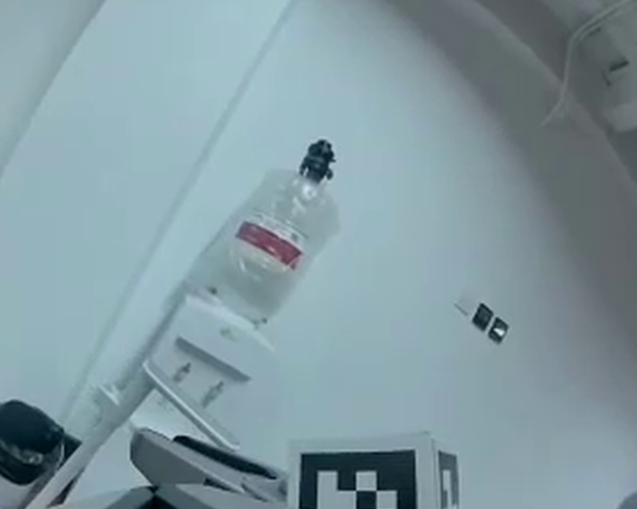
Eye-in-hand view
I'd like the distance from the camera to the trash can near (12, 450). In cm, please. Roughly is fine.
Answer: Approximately 52 centimetres.
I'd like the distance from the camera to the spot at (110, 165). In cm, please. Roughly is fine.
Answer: Approximately 86 centimetres.
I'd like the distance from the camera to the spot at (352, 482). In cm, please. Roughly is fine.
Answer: Approximately 14 centimetres.
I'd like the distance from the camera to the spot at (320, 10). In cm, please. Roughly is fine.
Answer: Approximately 141 centimetres.
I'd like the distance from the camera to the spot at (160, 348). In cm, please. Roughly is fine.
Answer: Approximately 85 centimetres.
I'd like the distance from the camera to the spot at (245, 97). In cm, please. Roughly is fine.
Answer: Approximately 127 centimetres.
